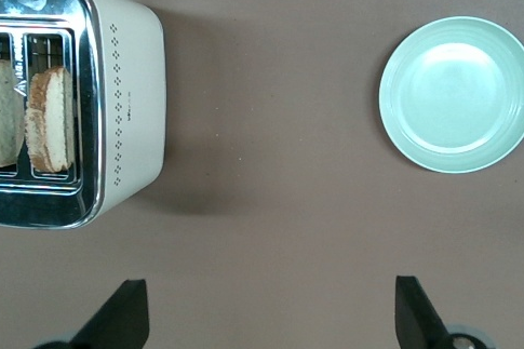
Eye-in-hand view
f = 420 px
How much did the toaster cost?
The photo doesn't show what the toaster cost.

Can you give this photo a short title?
Kitchen Task Seen from the Gripper

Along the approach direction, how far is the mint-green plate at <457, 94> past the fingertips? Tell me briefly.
387 mm along the approach axis.

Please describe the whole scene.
The view looks down on a plain grayish-brown surface. A white and chrome toaster holding slices of bread is at the upper left, and an empty mint-green plate is at the upper right. Two dark gripper fingers reach in from the bottom edge.

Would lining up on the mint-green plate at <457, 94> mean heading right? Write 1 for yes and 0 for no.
1

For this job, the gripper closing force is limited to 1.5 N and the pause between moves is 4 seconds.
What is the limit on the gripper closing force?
1.5 N

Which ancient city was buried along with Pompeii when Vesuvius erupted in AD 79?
Herculaneum was also buried by that eruption.

